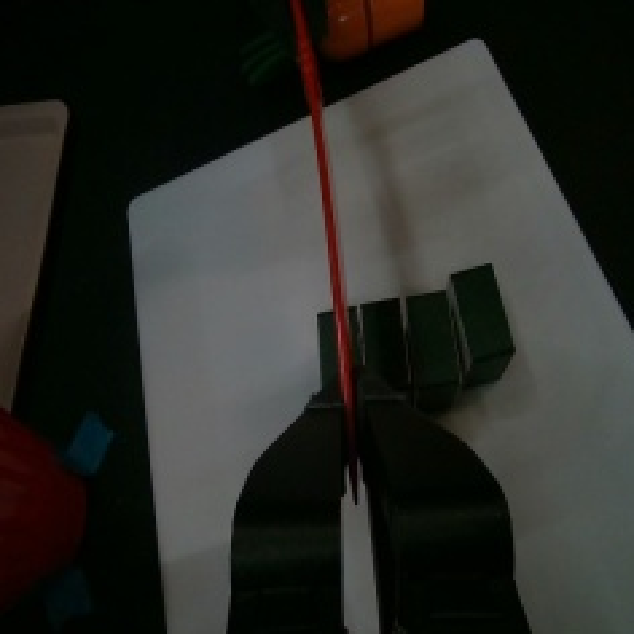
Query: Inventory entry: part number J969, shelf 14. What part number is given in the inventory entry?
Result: The part number is J969.
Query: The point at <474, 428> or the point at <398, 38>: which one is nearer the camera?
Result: The point at <474, 428>.
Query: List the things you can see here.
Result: Black gripper, thin red tool, dark green blocks, white board, pale tray or board, orange object, green object, red object, blue tape
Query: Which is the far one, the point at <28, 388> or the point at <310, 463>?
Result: The point at <28, 388>.
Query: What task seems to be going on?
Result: The gripper seems to be using a thin tool to cut or separate pieces on a board.
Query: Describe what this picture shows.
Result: In a dim scene, a black gripper holds a thin red tool over a row of dark green blocks on a white board, with colourful objects around it.
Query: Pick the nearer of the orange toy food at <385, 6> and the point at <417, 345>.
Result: The point at <417, 345>.
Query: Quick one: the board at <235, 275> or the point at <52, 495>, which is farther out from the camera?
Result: The board at <235, 275>.
